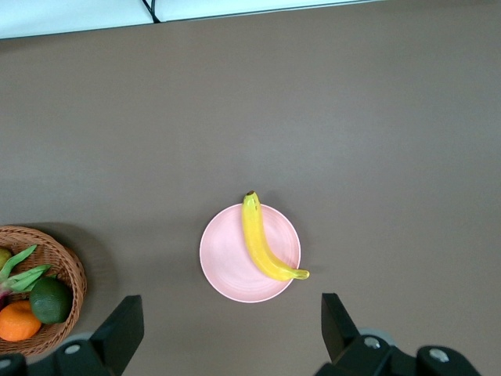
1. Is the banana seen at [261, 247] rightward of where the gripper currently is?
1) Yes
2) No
1
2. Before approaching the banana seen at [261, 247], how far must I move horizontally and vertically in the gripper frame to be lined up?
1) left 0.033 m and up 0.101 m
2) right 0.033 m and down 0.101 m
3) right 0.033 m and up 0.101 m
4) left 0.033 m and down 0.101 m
2
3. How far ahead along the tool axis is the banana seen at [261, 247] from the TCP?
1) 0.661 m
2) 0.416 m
2
